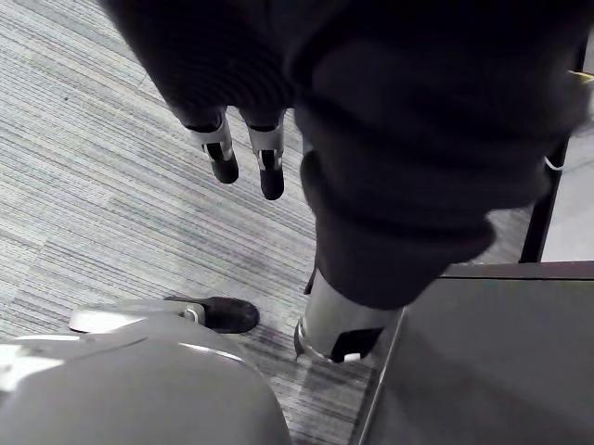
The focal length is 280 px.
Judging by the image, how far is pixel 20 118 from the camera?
1.645ft

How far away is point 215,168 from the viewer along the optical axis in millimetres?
194

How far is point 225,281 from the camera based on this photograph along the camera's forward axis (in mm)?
567

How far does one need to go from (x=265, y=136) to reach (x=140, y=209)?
48.3 cm

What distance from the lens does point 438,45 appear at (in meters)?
0.04

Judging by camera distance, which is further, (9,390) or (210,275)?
(210,275)

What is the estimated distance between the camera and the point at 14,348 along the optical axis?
0.14 metres

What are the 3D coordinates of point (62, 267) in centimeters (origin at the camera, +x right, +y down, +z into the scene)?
(-43.6, 6.2, 50.4)

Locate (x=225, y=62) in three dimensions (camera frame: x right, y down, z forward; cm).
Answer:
(-2.1, -4.4, 7.3)

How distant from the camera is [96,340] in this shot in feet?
0.53

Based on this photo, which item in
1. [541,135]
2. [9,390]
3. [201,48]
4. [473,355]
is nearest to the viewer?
[541,135]

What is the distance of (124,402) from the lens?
0.11 m

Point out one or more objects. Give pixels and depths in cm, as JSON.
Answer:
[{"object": "striped grey floor", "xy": [94, 204], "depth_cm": 52.1}]

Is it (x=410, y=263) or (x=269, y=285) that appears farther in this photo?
(x=269, y=285)

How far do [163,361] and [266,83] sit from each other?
0.451 feet

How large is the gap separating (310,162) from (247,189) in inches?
21.30

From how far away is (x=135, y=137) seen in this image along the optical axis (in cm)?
54.3

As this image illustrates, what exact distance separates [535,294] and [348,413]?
510mm
